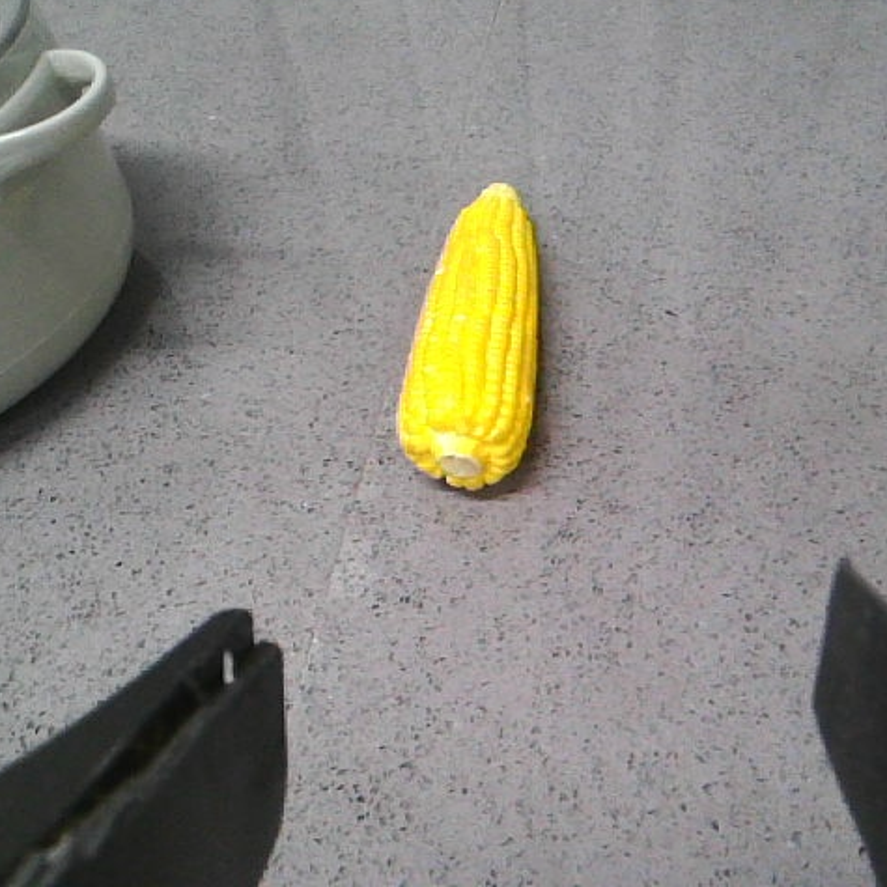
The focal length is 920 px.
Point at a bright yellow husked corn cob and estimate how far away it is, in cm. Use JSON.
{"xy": [464, 419], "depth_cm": 33.6}
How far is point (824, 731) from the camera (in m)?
0.115
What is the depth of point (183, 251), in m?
0.478
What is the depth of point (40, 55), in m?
0.359
